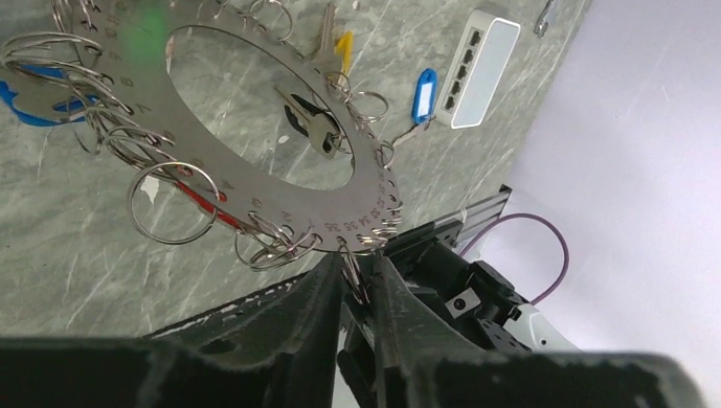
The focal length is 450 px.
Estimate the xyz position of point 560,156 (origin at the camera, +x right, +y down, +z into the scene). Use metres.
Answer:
(0.328, -0.078, 0.729)

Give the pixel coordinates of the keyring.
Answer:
(216, 41)

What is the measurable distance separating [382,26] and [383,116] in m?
0.07

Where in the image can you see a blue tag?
(34, 119)

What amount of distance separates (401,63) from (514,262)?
0.57m

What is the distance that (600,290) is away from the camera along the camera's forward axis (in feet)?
2.38

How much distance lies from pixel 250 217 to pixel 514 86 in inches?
19.72

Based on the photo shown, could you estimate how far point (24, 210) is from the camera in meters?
0.20

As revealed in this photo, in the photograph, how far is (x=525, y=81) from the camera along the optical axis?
0.57 meters

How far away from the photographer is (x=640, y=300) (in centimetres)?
69.0

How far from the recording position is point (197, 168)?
0.13 meters

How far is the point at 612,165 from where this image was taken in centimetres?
68.3

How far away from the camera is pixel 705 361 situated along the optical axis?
648 millimetres

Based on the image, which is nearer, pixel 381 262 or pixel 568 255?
pixel 381 262

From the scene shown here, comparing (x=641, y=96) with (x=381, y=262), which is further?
(x=641, y=96)

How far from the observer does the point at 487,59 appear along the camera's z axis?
404mm

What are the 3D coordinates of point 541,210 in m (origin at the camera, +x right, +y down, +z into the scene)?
(0.311, 0.012, 0.765)

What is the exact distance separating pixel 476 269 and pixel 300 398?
1.604 feet

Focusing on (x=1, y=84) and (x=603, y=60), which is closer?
(x=1, y=84)
